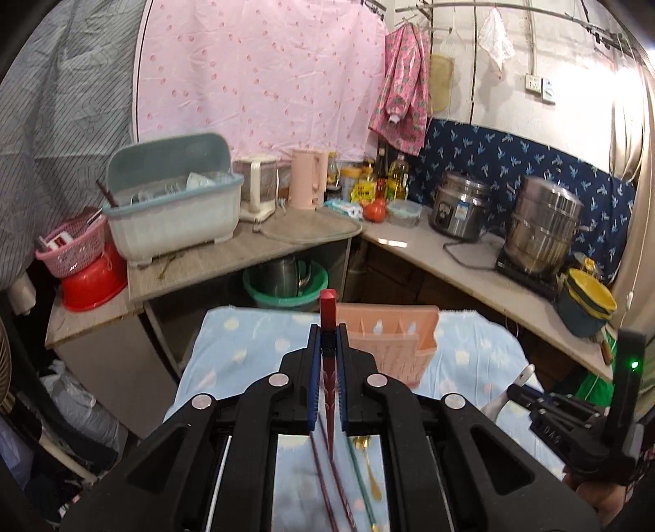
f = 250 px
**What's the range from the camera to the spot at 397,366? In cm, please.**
About 36.3cm from the camera.

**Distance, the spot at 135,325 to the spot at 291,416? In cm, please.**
It comes to 69.0cm.

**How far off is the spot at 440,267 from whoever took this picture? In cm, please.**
About 75.8cm.

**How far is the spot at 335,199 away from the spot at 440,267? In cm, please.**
58.5cm

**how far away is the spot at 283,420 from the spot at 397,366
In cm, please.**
~34.1cm

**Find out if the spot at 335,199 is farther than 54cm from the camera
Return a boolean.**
True

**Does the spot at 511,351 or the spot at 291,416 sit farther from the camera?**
The spot at 511,351, by depth.

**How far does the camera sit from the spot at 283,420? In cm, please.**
Maybe 6.5cm.

